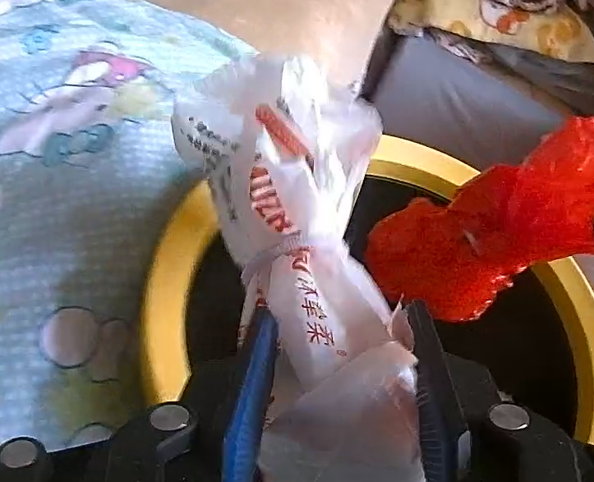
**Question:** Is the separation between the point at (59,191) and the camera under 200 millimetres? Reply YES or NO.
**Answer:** NO

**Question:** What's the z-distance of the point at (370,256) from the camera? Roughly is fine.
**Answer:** 245 millimetres

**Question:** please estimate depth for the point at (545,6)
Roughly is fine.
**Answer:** 768 millimetres

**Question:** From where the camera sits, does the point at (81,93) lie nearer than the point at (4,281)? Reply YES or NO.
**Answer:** NO

